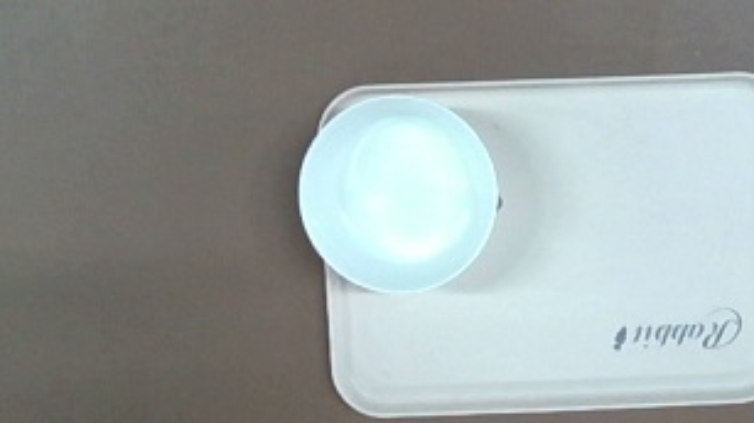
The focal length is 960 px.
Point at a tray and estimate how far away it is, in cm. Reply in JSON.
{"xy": [629, 284], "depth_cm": 63.4}
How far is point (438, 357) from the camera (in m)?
0.639
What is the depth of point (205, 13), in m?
0.608
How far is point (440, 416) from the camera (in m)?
0.645
